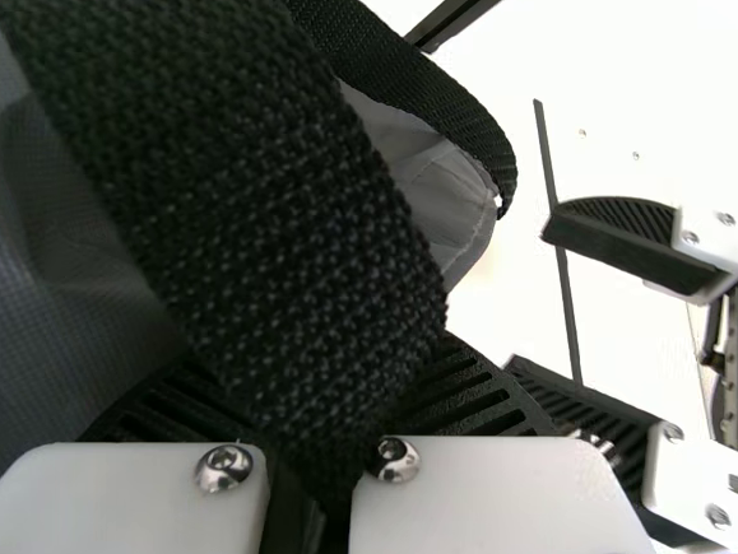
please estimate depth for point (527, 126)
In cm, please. 52.8 cm
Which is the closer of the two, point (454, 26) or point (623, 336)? point (454, 26)
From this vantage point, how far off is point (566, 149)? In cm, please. 56.8 cm
